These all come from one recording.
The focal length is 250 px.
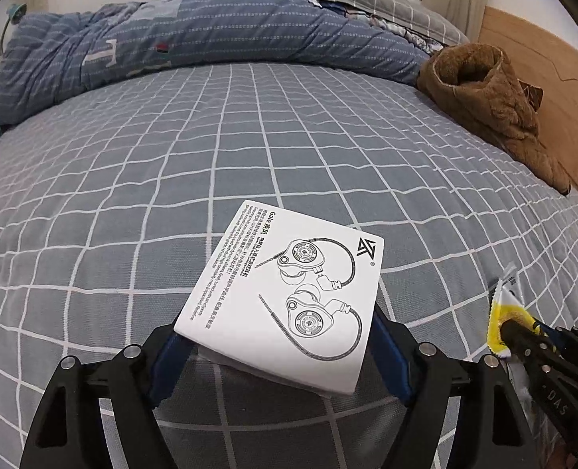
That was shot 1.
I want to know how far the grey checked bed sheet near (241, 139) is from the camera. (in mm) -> 240
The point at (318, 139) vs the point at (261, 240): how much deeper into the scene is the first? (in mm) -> 150
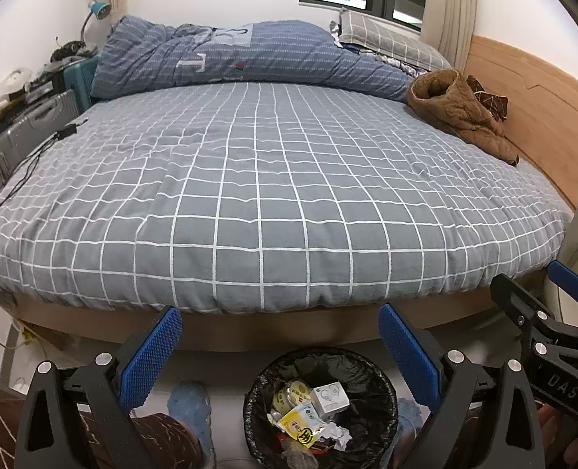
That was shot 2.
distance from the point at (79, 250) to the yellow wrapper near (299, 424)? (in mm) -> 520
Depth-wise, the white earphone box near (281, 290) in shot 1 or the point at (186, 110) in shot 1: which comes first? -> white earphone box near (281, 290) in shot 1
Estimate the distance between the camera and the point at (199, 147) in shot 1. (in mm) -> 225
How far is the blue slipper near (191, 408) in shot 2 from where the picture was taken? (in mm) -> 464
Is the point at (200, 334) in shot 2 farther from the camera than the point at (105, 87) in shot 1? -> No
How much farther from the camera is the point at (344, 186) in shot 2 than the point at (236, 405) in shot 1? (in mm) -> 242
